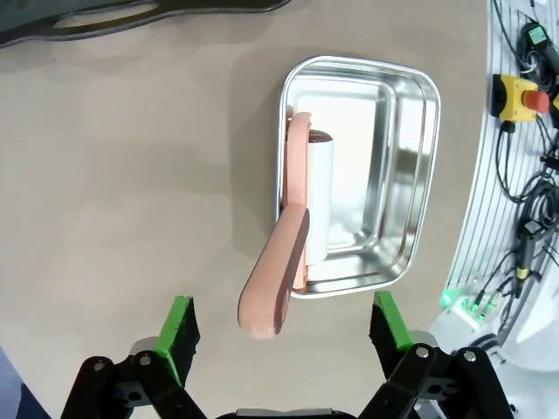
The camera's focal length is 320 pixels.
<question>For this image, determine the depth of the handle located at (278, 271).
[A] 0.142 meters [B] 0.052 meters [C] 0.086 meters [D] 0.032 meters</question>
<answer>[A] 0.142 meters</answer>
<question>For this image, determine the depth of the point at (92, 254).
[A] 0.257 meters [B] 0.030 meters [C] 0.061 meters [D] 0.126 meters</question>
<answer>[A] 0.257 meters</answer>
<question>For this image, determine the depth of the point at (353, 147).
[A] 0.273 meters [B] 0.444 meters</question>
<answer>[A] 0.273 meters</answer>
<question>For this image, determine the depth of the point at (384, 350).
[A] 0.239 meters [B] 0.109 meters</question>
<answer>[B] 0.109 meters</answer>
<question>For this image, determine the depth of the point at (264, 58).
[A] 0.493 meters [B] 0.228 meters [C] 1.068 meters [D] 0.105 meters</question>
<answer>[B] 0.228 meters</answer>
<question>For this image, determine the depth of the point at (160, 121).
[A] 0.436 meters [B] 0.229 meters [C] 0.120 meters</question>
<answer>[B] 0.229 meters</answer>
